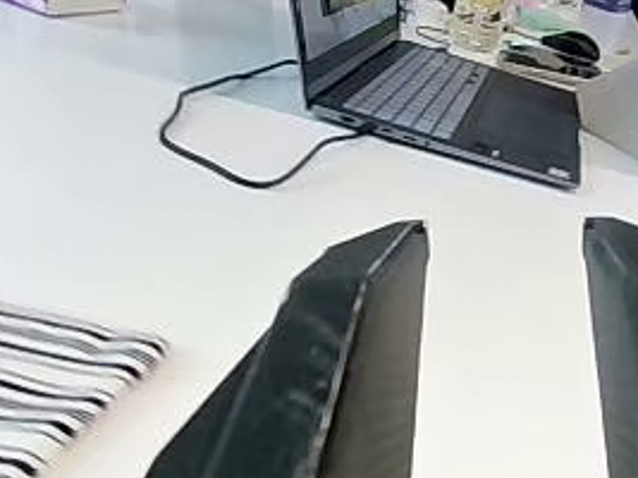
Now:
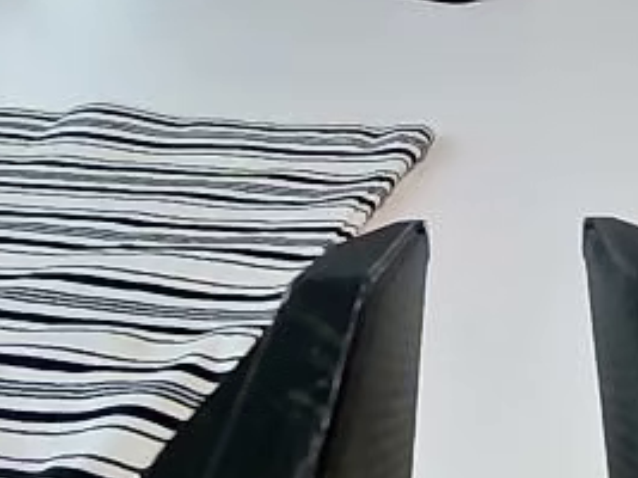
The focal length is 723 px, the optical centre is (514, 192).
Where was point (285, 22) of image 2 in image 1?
[58, 163]
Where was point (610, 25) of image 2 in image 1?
hidden
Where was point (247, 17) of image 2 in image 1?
[20, 146]
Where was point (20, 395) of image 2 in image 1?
out of view
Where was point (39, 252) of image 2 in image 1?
out of view
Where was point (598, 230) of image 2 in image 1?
on the gripper
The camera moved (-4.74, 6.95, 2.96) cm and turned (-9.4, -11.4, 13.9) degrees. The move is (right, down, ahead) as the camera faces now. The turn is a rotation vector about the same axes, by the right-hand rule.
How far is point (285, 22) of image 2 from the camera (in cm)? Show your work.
Same point in image 1: (58, 163)
Lens distortion: small
Corrected for the turn = (58, 163) rotated by (9.4, 11.4, -13.9) degrees = (227, 137)
Parallax in y = 137 - 22 = 115 px
Pixels from centre = 137 - 192 = -55 px
Depth = (focal length * move down - pixels from centre * move ahead) / parallax = (723 * 6.95 - (-55) * 2.96) / 115 = (5024.85 - (-162.8)) / 115 = 5187.65 / 115 = 45.1 cm
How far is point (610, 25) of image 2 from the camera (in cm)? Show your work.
Same point in image 1: hidden, so can't triangulate
Depth ≈ 44.0 cm
